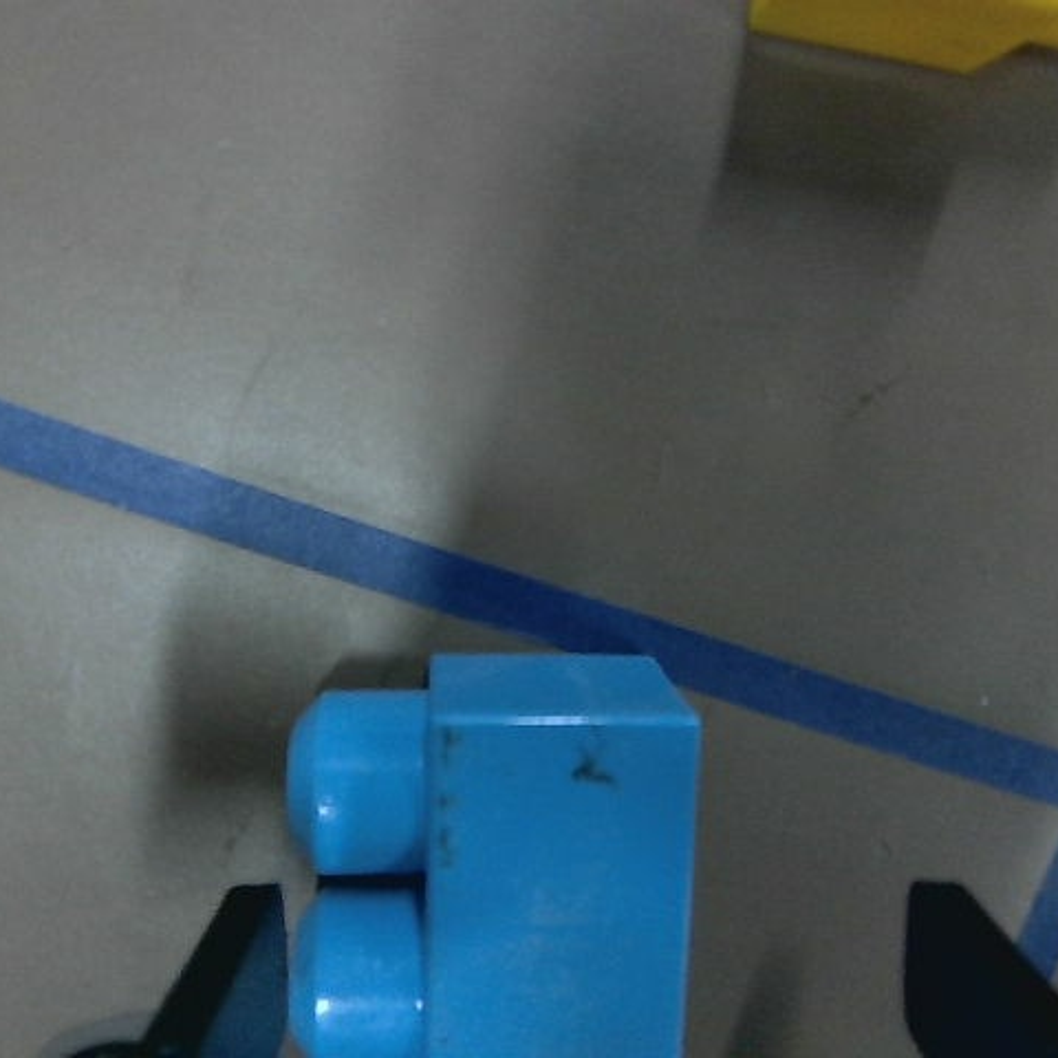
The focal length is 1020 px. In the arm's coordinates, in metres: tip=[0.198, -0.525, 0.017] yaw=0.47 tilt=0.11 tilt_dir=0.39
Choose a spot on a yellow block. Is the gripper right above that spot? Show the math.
Yellow block: pixel (951, 34)
Going straight down, the gripper lands at: (603, 899)
Error right in the image: about 0.052 m
Error up in the image: about 0.128 m
Image right, in the arm's axes = (cos(yaw), sin(yaw)) = (cos(0.47), sin(0.47)) = (0.892, 0.453)
Image up, in the arm's axes = (-sin(yaw), cos(yaw)) = (-0.453, 0.892)
Move = error right * image right + error up * image up = 0.052 * (0.892, 0.453) + 0.128 * (-0.453, 0.892) = (-0.012, 0.138) m
Target = tip + move = (0.198, -0.525) + (-0.012, 0.138) = (0.186, -0.387) m
Length of the move = sqrt((-0.012)^2 + 0.138^2) = 0.139 m
Lined up (within 0.02 m)? 0.139 >= 0.02, so no
